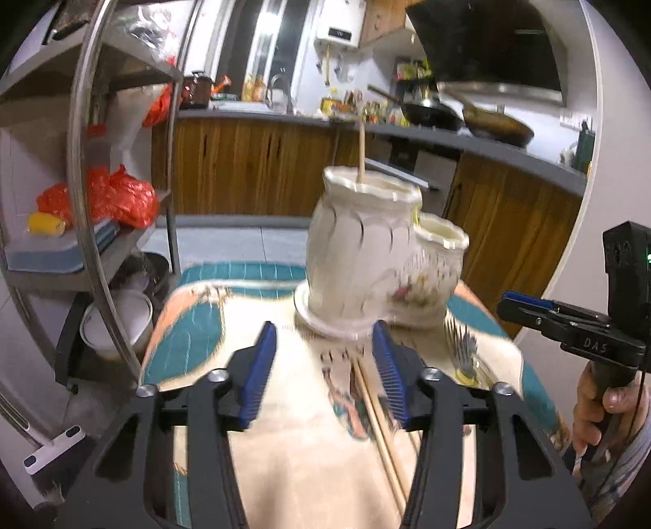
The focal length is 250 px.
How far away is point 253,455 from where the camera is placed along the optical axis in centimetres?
12.9

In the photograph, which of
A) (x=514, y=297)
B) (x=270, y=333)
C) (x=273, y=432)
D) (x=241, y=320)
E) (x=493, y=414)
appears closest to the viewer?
(x=493, y=414)

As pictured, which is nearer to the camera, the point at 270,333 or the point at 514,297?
the point at 270,333

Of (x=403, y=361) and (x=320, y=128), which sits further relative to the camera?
(x=320, y=128)

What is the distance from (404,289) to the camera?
0.224 metres

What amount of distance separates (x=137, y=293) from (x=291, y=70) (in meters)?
2.088

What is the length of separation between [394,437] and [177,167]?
5.447 ft

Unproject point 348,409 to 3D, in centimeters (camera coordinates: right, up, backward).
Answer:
(2.1, -11.4, -17.7)

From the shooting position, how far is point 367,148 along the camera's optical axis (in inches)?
44.56

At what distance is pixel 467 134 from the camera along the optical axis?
1.072 metres

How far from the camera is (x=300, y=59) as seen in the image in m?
1.583

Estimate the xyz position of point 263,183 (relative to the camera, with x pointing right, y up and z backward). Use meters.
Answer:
(-0.375, 0.535, -1.512)

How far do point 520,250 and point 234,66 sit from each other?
2.297 m

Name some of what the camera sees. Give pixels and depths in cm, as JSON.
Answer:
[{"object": "fork", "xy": [462, 346], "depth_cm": 25.5}, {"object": "wooden chopsticks", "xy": [381, 427], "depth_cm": 16.3}, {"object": "twin ceramic utensil holder", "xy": [366, 261], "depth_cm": 18.6}]

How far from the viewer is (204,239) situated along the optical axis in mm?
1423

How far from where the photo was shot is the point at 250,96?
5.346 ft

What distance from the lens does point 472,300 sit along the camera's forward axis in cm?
34.9

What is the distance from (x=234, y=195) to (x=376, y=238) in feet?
4.974
